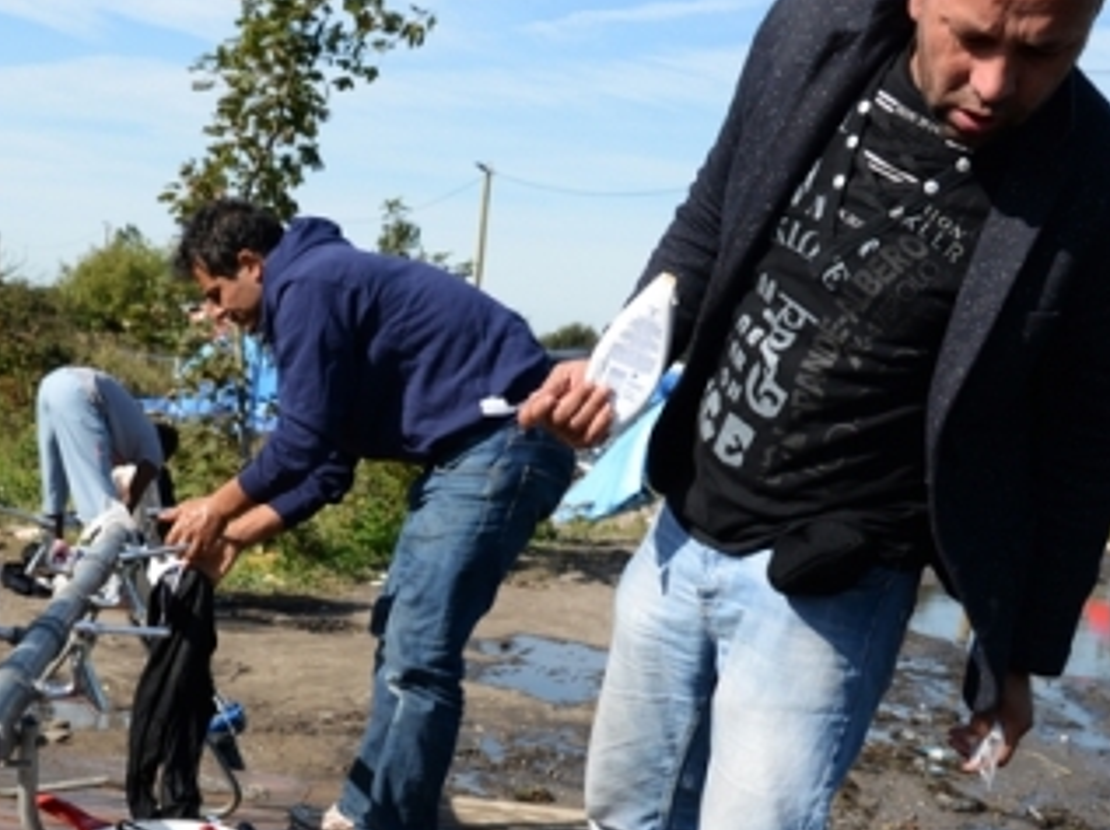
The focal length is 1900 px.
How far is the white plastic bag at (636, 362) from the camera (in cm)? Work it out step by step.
Edges: (676, 288), (610, 432)
Actual span ≈ 23.7 cm
Span in the image = sqrt((676 - 610)^2 + (432 - 288)^2) = 158 px
Depth = focal length * actual span / span in the image = 1900 * 23.7 / 158 = 285.0 cm
